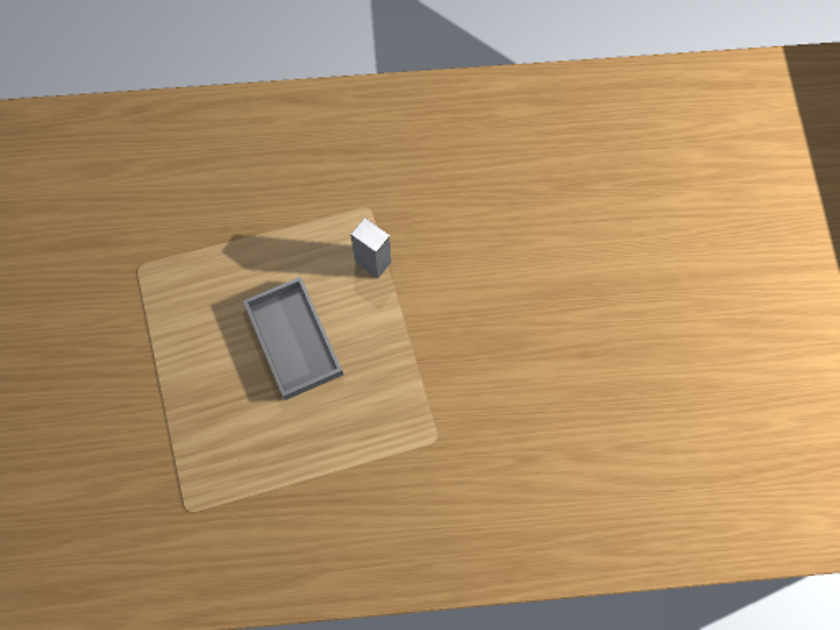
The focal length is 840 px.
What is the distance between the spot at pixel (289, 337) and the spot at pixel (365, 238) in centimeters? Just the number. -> 17.7
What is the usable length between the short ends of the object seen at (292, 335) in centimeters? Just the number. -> 13.5
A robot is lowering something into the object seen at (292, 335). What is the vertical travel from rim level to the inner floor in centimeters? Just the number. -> 2.2
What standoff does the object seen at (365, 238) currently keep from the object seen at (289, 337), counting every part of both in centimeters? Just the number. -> 7.8
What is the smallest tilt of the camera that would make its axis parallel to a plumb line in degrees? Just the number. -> 18
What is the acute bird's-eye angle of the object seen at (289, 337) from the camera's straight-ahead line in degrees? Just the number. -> 27
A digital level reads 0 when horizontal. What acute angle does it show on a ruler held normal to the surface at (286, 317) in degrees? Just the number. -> 90
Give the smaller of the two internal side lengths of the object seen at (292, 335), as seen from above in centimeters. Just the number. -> 7.5
